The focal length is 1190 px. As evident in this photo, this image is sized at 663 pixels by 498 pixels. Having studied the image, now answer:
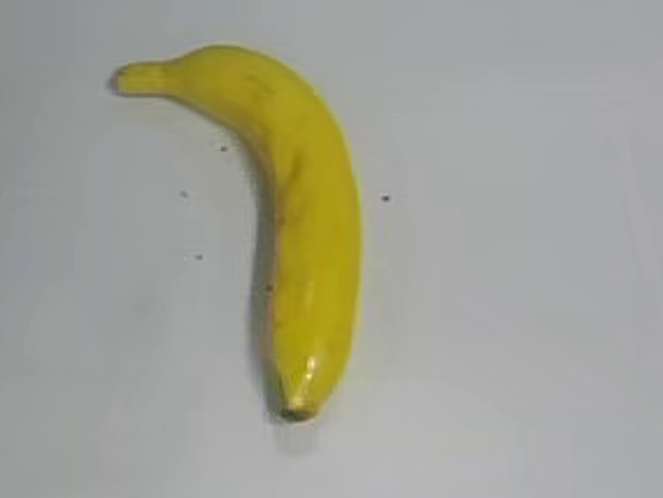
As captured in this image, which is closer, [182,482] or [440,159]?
[182,482]

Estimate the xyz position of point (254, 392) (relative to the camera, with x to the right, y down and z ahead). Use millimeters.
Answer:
(-30, 55, 460)

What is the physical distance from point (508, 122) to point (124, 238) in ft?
0.586

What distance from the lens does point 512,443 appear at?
17.76 inches

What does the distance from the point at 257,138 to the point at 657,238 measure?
0.173 metres

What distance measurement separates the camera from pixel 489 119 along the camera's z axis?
1.760 feet

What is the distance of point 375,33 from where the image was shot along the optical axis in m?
0.563

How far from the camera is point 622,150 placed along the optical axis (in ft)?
1.735

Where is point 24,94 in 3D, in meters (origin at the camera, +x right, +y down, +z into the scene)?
(-0.139, -0.070, 0.537)

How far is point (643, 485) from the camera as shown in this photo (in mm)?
443

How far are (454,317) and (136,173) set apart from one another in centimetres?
15.1

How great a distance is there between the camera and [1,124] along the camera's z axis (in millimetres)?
527

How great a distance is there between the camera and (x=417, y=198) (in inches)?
20.13

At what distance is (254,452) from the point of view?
0.446 metres

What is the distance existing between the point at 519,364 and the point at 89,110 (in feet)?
0.724

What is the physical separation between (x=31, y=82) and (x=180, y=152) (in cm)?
8.0

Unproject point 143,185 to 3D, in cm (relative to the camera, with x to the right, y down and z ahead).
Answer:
(-8.1, -2.8, 51.1)

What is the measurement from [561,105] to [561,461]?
0.174 meters

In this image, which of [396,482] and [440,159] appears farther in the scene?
[440,159]

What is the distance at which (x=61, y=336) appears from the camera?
1.544 ft
